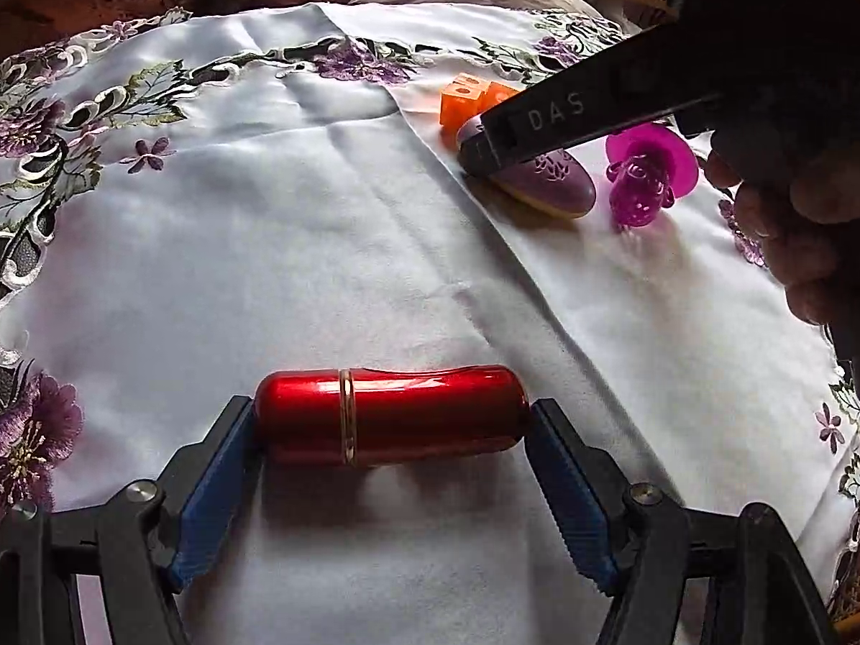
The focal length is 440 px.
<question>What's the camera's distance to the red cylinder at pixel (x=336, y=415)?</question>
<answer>about 10.3 centimetres</answer>
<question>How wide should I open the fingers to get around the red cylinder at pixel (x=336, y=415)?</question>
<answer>about 2.3 centimetres</answer>
